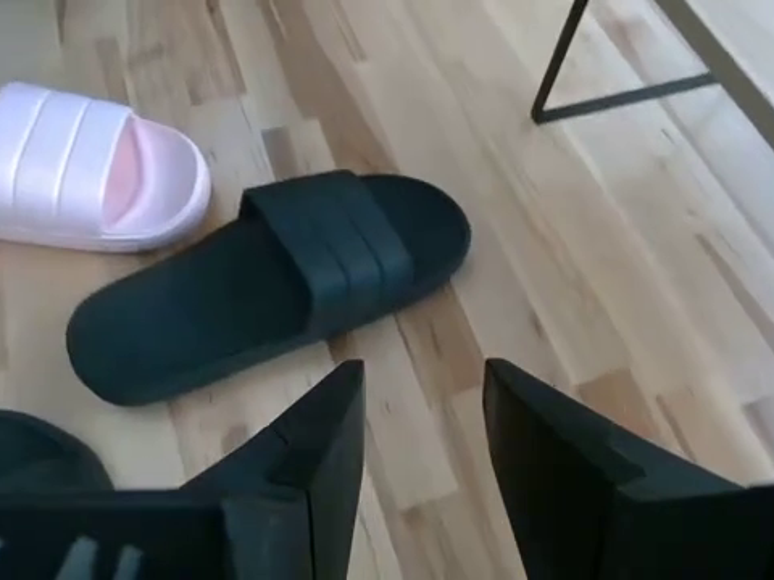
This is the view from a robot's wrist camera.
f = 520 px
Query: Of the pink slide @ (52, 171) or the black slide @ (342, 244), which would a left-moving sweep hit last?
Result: the pink slide
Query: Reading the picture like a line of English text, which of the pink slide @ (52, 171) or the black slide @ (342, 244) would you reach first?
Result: the pink slide
